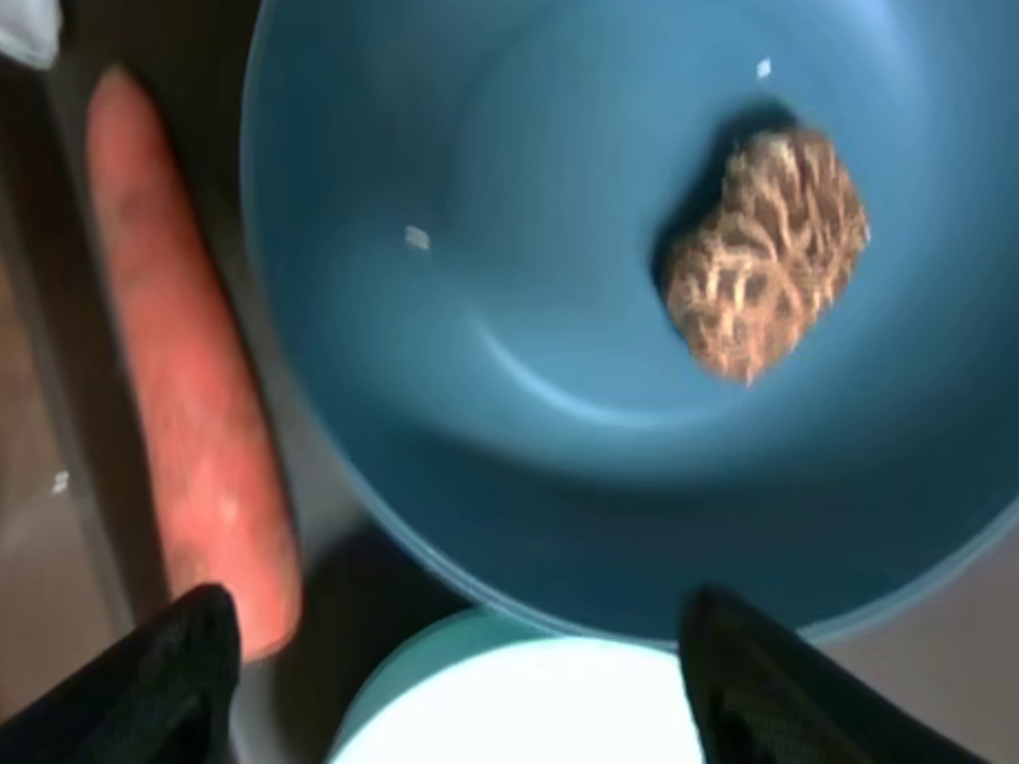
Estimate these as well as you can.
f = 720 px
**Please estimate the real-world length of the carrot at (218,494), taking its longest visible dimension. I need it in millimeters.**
about 133 millimeters

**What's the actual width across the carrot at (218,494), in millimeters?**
about 25 millimeters

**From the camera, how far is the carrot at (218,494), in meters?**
about 0.158 meters

